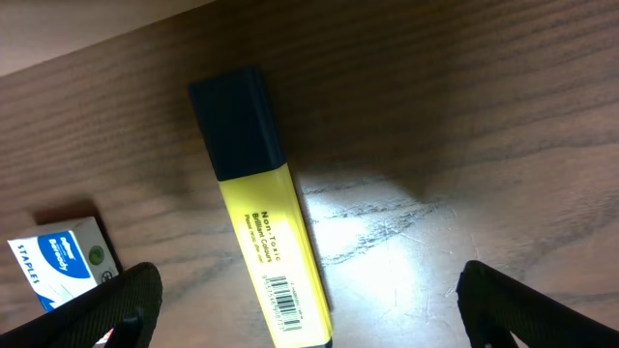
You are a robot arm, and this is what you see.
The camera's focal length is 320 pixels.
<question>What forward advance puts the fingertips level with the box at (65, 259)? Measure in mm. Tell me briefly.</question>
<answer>Close to 21 millimeters.</answer>
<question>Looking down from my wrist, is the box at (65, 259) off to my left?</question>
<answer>Yep</answer>
